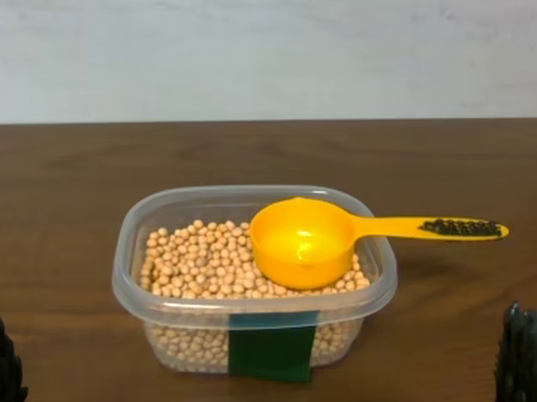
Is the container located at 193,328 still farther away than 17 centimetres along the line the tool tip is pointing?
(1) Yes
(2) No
2
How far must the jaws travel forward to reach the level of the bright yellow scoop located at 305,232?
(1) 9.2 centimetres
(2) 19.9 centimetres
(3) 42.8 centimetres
2
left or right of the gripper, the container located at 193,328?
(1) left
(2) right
1
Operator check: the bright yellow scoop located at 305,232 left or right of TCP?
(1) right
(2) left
1
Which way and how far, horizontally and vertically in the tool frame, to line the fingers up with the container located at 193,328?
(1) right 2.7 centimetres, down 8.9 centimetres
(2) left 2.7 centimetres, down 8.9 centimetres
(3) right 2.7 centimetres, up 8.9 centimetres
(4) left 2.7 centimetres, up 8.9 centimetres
2
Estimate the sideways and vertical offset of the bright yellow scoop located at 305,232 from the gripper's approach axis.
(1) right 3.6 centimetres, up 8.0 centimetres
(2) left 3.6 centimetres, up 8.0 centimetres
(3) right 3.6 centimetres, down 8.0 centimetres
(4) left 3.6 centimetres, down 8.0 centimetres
3
